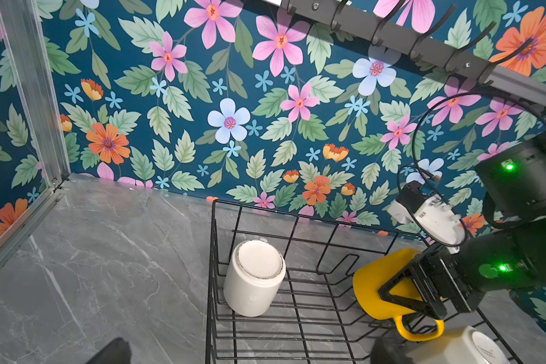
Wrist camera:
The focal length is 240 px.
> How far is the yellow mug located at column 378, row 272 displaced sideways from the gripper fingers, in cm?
right: 18.5 centimeters
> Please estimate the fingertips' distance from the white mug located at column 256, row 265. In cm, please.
approx. 25.8 centimeters
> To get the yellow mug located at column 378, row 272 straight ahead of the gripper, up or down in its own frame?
down
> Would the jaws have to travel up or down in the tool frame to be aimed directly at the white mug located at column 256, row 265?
down
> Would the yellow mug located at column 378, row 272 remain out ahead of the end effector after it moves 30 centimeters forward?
no
